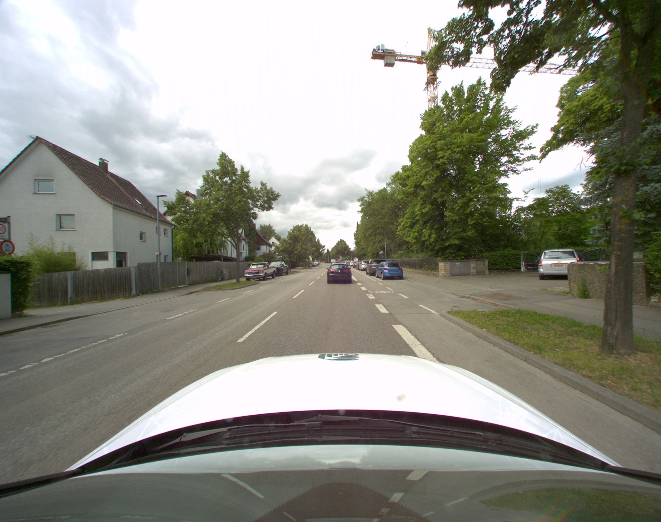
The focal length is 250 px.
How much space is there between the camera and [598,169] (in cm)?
380

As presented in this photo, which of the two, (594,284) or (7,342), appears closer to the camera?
(7,342)

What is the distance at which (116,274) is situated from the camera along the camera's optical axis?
14445 mm

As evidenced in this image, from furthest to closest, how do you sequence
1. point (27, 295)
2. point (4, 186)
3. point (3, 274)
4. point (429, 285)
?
point (4, 186)
point (429, 285)
point (27, 295)
point (3, 274)

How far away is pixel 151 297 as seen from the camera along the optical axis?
556 inches

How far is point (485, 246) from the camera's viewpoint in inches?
781

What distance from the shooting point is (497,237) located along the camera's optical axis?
19768mm

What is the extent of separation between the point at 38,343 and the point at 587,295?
14.6m

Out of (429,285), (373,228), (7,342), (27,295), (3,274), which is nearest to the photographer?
(7,342)

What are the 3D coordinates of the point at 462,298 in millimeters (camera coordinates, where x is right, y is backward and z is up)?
(5031, -9724, -1513)

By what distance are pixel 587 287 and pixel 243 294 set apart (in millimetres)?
13621

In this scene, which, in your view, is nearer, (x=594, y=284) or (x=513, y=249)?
(x=594, y=284)

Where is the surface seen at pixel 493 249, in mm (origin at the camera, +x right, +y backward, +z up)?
(13082, -20462, 802)

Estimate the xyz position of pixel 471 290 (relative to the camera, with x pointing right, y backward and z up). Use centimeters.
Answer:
(633, -1151, -143)

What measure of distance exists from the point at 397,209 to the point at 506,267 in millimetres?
22496

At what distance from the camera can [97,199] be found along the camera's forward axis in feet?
59.1

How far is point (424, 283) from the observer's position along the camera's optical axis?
16.2 metres

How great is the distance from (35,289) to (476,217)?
22.8m

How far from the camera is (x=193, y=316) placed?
7780 millimetres

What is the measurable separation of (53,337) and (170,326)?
105 inches

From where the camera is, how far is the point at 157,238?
24003 millimetres

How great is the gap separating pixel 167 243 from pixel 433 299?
2696cm

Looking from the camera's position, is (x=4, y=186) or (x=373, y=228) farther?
(x=373, y=228)
